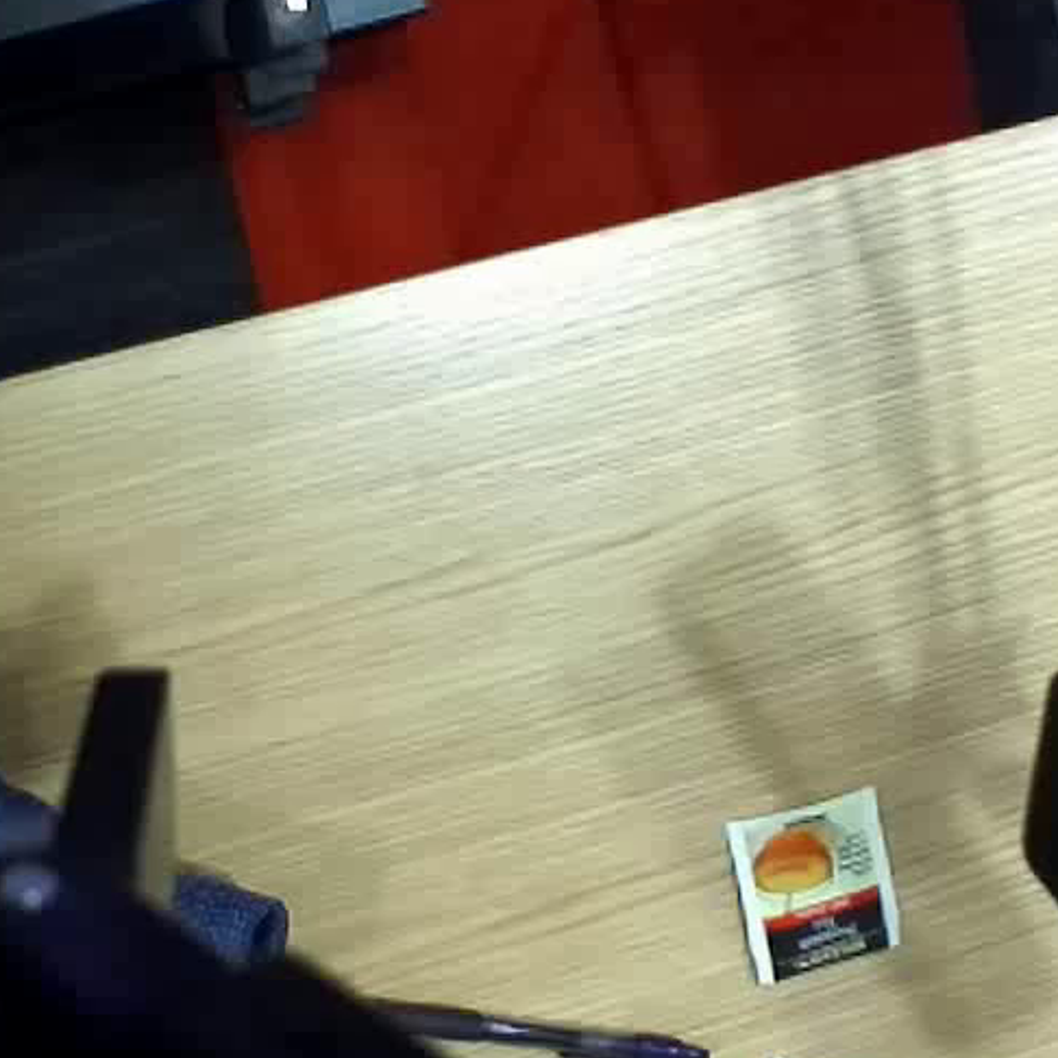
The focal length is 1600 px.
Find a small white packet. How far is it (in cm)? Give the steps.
Pixel: (813, 867)
Opposite edges: (800, 810), (831, 963)
Size in the image = √((831 - 800)² + (963 - 810)²) = 156 px
Physical size ≈ 6.1 cm
Depth = focal length × physical size / size in the image = 1600 × 6.1 / 156 = 62.6 cm
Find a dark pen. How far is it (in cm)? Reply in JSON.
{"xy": [647, 1052], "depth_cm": 59.0}
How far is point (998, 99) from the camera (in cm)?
145.3
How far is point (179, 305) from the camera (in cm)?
138.1
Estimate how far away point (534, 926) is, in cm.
58.1
